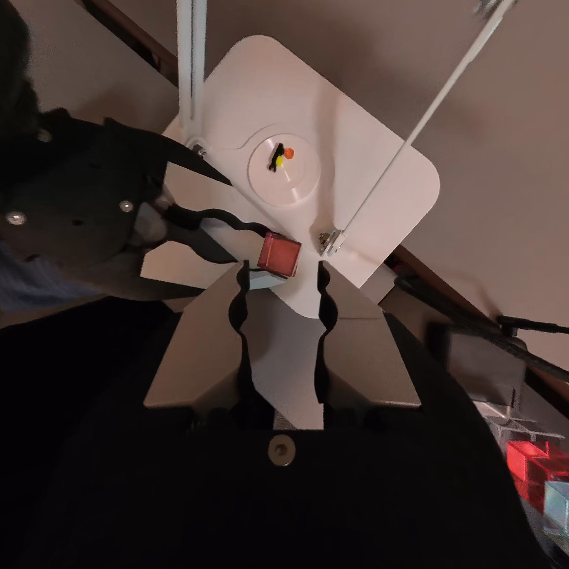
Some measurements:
1. Along the viewing direction, how far away is point 357,315? Measure in cm. Roughly is fine. Spell it out.
nine centimetres
2. Along the viewing direction, how far away is point 535,296? Measure in cm. Roughly is fine. Spell it out.
nineteen centimetres
3. Along the viewing direction, how far away is point 52,125? Measure in cm. Roughly is fine. Spell it out.
eleven centimetres
4. Along the viewing direction, how far away is point 85,329? Measure in cm. Roughly is fine. Spell it out.
twenty-five centimetres
5. Along the viewing direction, how far away is point 271,103? Measure in cm. Roughly is fine. Spell it out.
twenty-one centimetres
6. Along the viewing direction, how far away is point 492,329? Measure in cm. Roughly is fine. Spell it out.
nineteen centimetres
